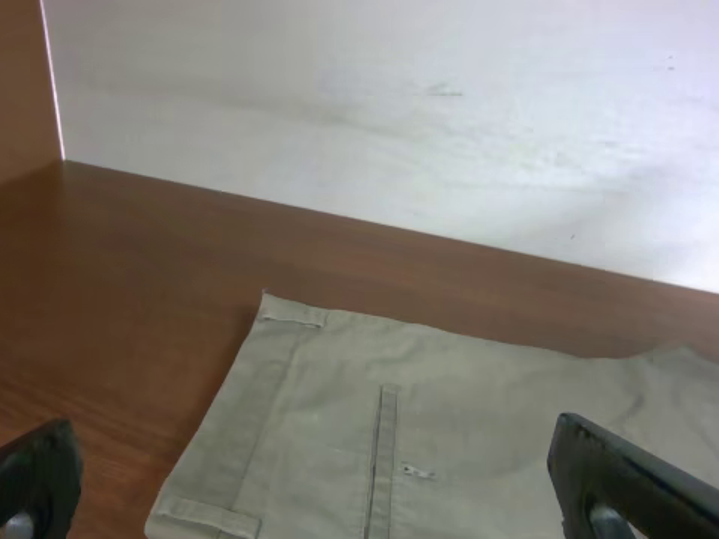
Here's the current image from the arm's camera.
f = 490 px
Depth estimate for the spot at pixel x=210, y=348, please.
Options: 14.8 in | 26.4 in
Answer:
14.8 in
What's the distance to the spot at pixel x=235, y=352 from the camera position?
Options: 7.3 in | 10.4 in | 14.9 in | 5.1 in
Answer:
14.9 in
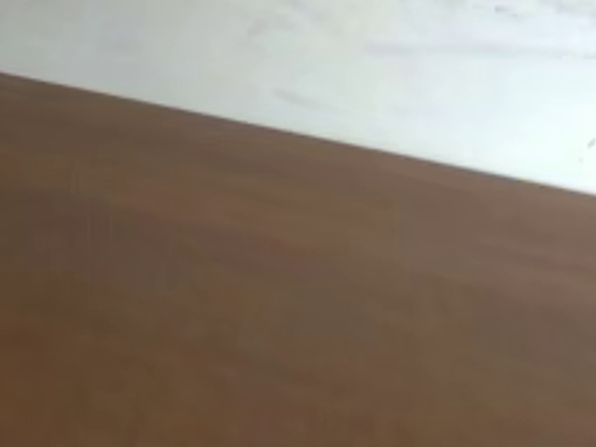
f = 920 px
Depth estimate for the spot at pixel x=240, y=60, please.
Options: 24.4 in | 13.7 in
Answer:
24.4 in
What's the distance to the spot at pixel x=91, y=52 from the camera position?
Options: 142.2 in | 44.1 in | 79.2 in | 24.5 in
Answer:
24.5 in
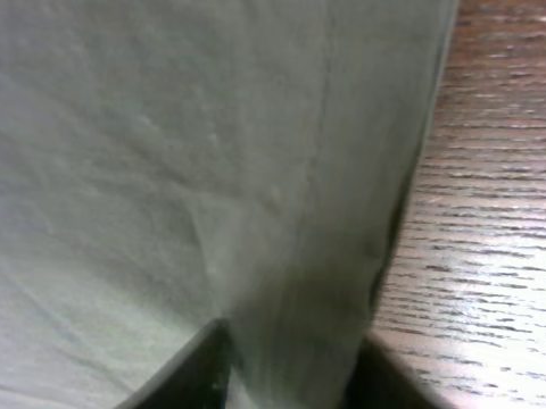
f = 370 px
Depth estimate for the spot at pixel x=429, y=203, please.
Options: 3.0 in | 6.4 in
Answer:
3.0 in
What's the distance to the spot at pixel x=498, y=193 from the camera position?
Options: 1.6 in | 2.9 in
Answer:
2.9 in
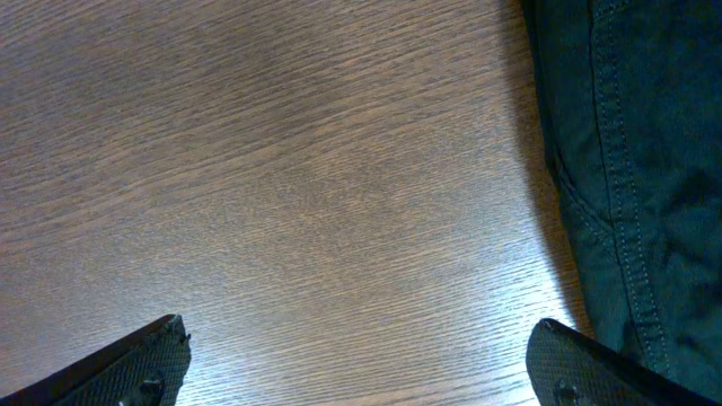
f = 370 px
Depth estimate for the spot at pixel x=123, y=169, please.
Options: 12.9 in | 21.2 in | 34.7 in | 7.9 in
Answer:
7.9 in
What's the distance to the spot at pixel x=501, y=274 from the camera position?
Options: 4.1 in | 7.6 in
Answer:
7.6 in
